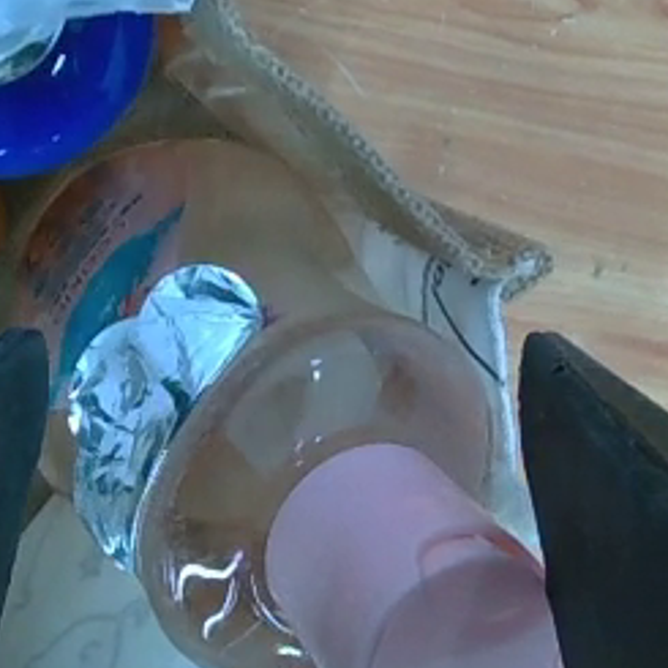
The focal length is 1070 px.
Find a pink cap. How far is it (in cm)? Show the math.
Pixel: (413, 625)
Endpoints: (320, 667), (510, 535)
Size in pixels = sqrt((510 - 320)^2 + (667 - 535)^2) = 231 px
True size: about 2.7 cm
Distance from the camera = focal length * true size / size in pixels = 1070 * 2.7 / 231 = 12.5 cm
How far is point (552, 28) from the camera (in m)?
0.338
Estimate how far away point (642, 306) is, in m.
0.351
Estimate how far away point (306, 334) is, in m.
0.150
